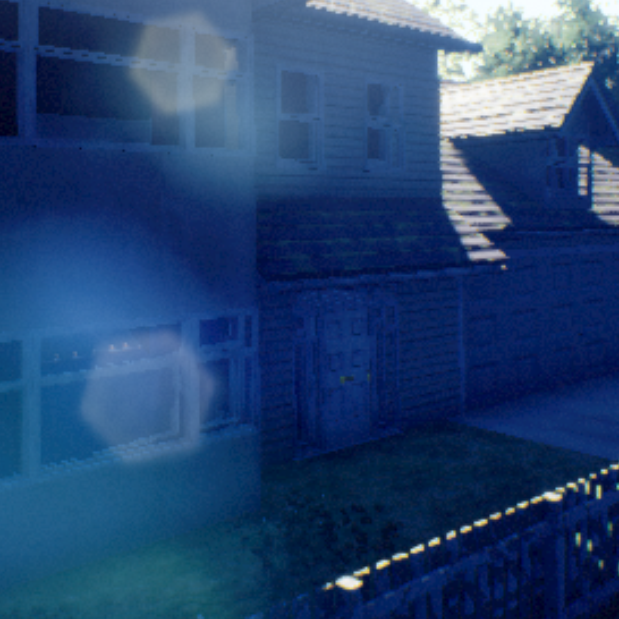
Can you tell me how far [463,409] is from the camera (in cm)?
1480

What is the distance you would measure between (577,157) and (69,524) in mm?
14694

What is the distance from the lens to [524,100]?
676 inches

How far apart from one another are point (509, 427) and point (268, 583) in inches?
286

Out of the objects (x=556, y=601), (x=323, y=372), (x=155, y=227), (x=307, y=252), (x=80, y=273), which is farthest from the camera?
(x=323, y=372)

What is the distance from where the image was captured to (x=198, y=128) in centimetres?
902

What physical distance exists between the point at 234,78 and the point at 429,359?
6.98 m

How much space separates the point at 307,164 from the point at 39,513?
258 inches

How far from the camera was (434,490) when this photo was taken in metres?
10.7

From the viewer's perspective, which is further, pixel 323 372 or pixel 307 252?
pixel 323 372

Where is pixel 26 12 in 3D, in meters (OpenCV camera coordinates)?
(-2.91, -3.07, 6.81)

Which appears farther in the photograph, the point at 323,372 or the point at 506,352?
the point at 506,352

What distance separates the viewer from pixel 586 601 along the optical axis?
7.39 metres

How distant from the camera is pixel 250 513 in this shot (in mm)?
9575

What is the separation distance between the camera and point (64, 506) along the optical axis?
7712 mm

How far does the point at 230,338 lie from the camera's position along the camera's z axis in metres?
10.6

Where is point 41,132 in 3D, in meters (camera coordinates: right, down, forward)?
(-7.19, -4.75, 18.24)

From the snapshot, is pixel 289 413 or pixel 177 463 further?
pixel 289 413

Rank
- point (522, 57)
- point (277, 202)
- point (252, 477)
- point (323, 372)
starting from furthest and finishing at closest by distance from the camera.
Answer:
point (522, 57)
point (323, 372)
point (277, 202)
point (252, 477)

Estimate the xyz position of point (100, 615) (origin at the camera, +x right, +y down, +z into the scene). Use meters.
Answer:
(-1.98, 2.83, 7.00)

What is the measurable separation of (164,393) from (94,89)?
30.0ft

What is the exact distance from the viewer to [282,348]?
11375 millimetres

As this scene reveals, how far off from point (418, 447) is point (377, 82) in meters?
6.05
